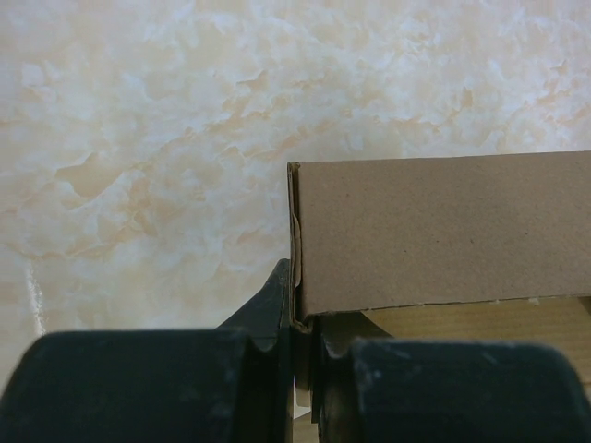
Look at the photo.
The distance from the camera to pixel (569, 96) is 40 cm.
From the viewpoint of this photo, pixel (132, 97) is 27 cm away.
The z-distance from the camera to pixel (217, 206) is 29 cm.
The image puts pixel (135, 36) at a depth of 27 cm.
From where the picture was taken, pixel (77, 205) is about 26 cm away.
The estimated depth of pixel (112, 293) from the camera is 26 cm.
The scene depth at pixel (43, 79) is 25 cm.
